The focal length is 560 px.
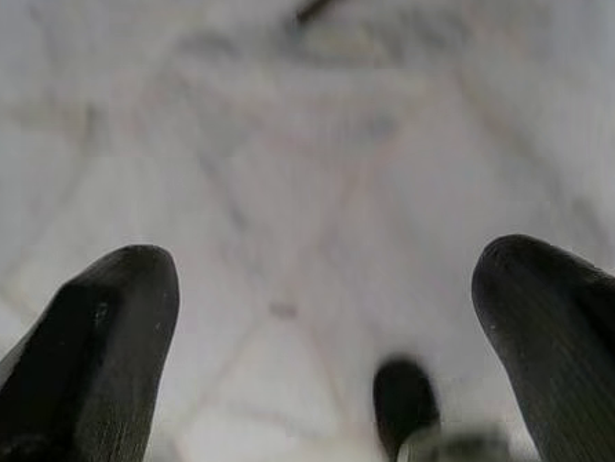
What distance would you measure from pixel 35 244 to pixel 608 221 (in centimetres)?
75.2

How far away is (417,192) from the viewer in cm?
68.7

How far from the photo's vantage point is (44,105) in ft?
2.687

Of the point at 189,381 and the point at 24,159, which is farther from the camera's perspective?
the point at 24,159

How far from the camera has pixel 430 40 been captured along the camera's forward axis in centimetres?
73.5

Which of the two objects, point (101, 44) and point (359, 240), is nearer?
point (359, 240)

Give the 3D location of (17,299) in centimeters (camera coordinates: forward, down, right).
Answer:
(77.3, 9.7, -40.8)

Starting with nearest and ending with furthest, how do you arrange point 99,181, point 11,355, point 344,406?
point 11,355 < point 344,406 < point 99,181

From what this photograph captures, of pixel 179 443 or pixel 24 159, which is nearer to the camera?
pixel 179 443

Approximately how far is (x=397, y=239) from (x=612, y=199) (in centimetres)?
25.4

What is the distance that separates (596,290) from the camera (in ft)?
0.246

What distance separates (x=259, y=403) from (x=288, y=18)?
0.526m

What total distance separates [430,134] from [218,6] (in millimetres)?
371

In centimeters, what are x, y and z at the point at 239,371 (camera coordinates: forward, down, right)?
(68.0, 17.2, -8.3)

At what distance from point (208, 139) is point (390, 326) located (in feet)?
1.134

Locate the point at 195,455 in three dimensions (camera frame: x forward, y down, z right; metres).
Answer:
(0.671, 0.271, -0.135)

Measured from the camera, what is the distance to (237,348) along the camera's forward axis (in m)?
0.685

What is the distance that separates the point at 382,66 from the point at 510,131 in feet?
0.602

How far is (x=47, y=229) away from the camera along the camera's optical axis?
31.09 inches

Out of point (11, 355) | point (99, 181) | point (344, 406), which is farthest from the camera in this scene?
point (99, 181)

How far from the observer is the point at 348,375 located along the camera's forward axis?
66.1cm

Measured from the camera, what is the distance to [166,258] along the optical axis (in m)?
0.101

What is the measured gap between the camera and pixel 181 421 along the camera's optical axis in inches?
26.78
